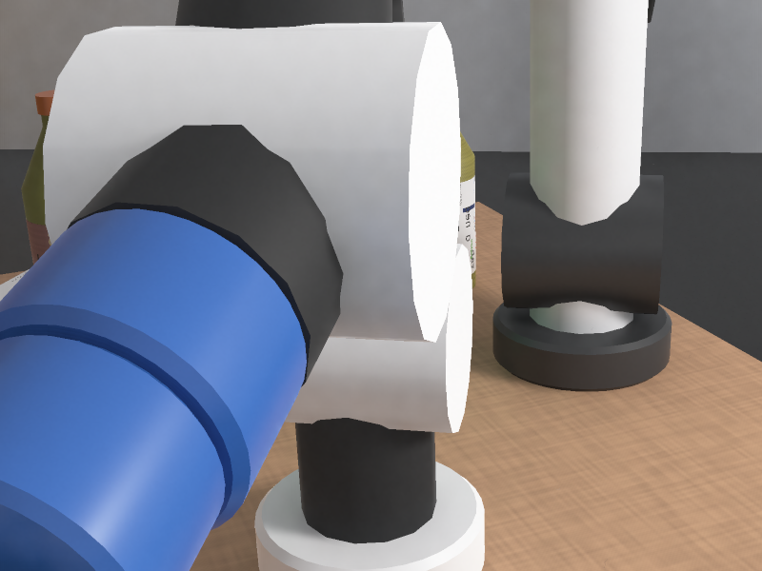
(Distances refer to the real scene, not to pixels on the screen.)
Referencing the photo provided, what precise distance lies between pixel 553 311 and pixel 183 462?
593mm

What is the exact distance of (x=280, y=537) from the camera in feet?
1.82

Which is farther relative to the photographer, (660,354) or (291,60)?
(660,354)

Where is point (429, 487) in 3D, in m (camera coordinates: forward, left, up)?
(0.558, -0.025, -0.105)

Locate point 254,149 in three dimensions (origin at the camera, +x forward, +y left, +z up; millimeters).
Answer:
(279, 33, 35)

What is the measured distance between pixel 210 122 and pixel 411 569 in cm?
31.0

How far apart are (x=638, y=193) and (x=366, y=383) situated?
1.098 feet

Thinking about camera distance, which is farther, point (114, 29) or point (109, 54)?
point (114, 29)

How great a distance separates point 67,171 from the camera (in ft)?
0.96

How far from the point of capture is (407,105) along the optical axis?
0.28 meters

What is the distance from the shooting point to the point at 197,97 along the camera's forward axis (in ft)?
0.95

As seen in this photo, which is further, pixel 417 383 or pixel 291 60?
pixel 417 383

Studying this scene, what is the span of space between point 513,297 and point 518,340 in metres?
0.03

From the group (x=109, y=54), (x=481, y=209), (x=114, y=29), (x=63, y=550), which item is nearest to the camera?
(x=63, y=550)

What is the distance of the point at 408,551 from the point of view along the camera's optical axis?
0.54m

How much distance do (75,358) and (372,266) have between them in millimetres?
91

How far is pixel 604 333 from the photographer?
0.78 m

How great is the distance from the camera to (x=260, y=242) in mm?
258

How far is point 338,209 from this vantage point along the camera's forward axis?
0.28m

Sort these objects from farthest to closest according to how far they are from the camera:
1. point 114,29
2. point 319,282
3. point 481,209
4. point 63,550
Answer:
point 481,209 → point 114,29 → point 319,282 → point 63,550

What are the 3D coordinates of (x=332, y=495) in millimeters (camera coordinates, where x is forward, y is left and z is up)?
(543, 24, -106)

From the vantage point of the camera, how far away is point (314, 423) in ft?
1.75

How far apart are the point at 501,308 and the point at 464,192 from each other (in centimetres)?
14.1
